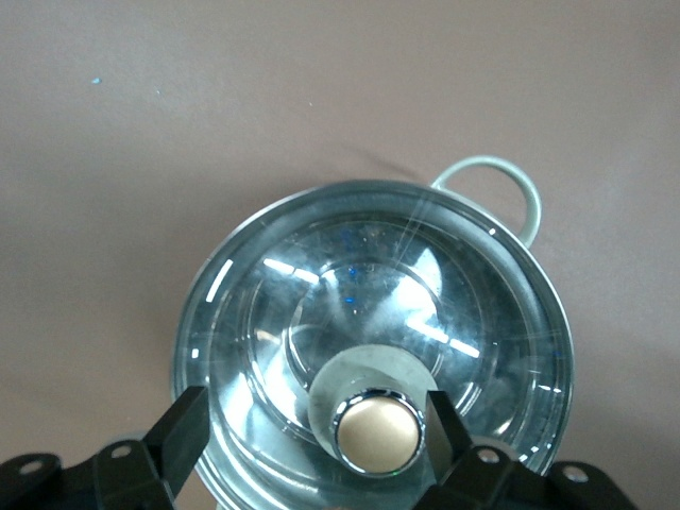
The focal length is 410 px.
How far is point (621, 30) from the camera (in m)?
0.351
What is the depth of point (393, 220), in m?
0.249
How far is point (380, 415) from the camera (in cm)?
18.8
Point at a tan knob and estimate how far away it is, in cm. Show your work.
Position in the image: (378, 431)
Edge pixels: (378, 395), (378, 474)
Apparent size = 474 − 395 = 79 px
Actual size ≈ 3.8 cm
Depth = focal length × actual size / apparent size = 410 × 3.8 / 79 = 19.7 cm
